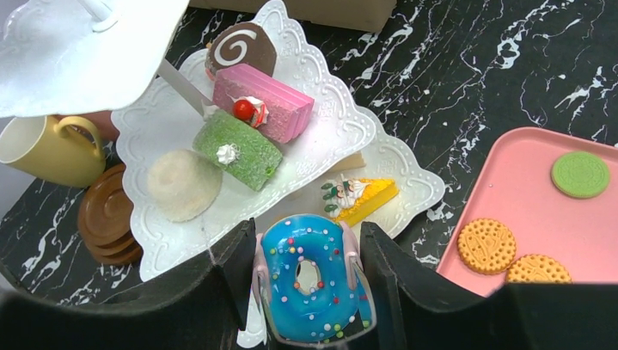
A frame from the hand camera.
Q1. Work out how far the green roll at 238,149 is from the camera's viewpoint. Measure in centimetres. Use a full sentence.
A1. The distance between the lens and the green roll at 238,149 is 24.7 centimetres.

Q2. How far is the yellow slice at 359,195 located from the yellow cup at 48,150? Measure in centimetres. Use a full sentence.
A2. The estimated distance from the yellow cup at 48,150 to the yellow slice at 359,195 is 39.0 centimetres.

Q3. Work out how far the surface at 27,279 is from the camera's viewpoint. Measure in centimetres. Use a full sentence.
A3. The camera is separated from the surface at 27,279 by 51.2 centimetres.

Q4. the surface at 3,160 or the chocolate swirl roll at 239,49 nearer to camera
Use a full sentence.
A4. In this photo, of the surface at 3,160 and the chocolate swirl roll at 239,49, the one closer to the camera is the chocolate swirl roll at 239,49.

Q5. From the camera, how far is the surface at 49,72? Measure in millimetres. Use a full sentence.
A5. The range from the camera to the surface at 49,72 is 200 millimetres.

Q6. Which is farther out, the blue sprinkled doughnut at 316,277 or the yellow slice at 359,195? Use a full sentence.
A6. Checking the blue sprinkled doughnut at 316,277 against the yellow slice at 359,195, the farther from the camera turns out to be the yellow slice.

